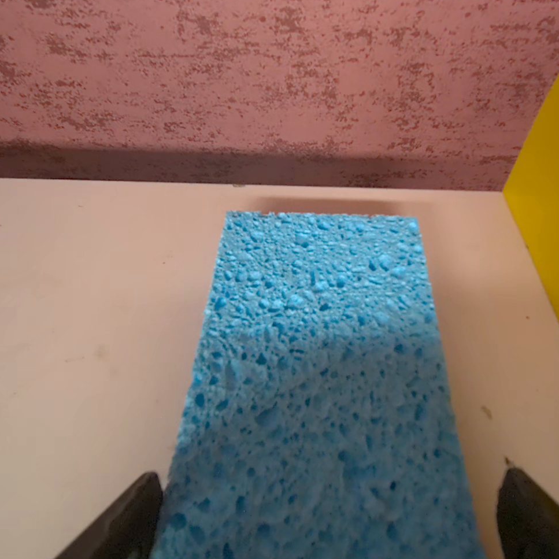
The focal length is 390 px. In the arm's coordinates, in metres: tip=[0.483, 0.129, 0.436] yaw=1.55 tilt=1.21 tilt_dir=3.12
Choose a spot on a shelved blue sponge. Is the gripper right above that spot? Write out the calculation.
Shelved blue sponge: pixel (318, 530)
Where the gripper would land: (327, 499)
Offset right in the picture ≈ -0.002 m
Offset up in the picture ≈ -0.007 m
Picture right, in the arm's axes = (cos(yaw), sin(yaw)) = (cos(1.55), sin(1.55)) = (0.021, 1.000)
Picture up, in the arm's axes = (-sin(yaw), cos(yaw)) = (-1.000, 0.021)
Move = offset right × picture right + offset up × picture up = -0.002 × (0.021, 1.000) + (-0.007) × (-1.000, 0.021) = (0.007, -0.002) m
Goal = tip + move = (0.483, 0.129) + (0.007, -0.002) = (0.490, 0.127) m
Distance to move = √(0.007² + (-0.002)²) = 0.007 m
Lined up (within 0.02 m)? 0.007 < 0.02, so yes
